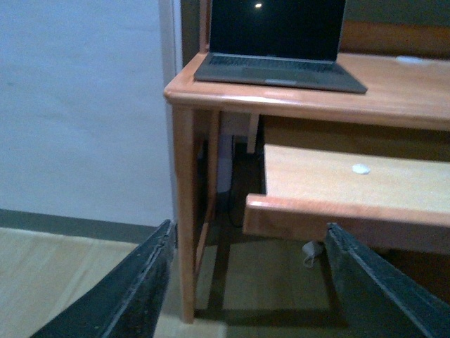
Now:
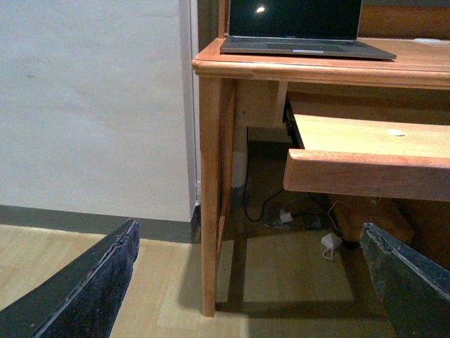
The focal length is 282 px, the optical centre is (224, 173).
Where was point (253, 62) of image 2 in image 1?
[224, 94]
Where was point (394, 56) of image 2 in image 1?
[365, 89]
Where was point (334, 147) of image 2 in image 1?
[296, 188]
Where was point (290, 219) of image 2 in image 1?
hidden
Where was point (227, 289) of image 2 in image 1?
[207, 296]
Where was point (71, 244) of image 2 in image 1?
[55, 247]
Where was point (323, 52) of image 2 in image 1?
[295, 83]
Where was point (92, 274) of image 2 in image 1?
on the gripper
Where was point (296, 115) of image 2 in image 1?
[266, 146]
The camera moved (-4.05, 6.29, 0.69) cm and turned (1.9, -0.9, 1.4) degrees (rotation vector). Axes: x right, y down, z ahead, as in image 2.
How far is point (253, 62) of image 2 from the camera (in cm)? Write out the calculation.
In image 1: (224, 94)
Lens distortion: small
Without the rotation = (224, 94) rotated by (-1.9, 0.9, -1.4) degrees = (227, 104)
Parallax in y = 104 − 62 = 42 px
Pixels from centre = 104 − 173 = -69 px
Depth = (focal length × move down − pixels from centre × move ahead) ÷ parallax = (282 × 6.29 − (-69) × 0.69) ÷ 42 = (1773.78 − (-47.61)) ÷ 42 = 1821.39 ÷ 42 = 43.4 cm
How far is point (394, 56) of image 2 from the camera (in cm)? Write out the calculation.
In image 1: (365, 89)
Lens distortion: small
Without the rotation = (365, 89) rotated by (-1.9, 0.9, -1.4) degrees = (367, 95)
Parallax in y = 95 − 56 = 39 px
Pixels from centre = 95 − 173 = -78 px
Depth = (focal length × move down − pixels from centre × move ahead) ÷ parallax = (282 × 6.29 − (-78) × 0.69) ÷ 39 = (1773.78 − (-53.82)) ÷ 39 = 1827.6 ÷ 39 = 46.9 cm
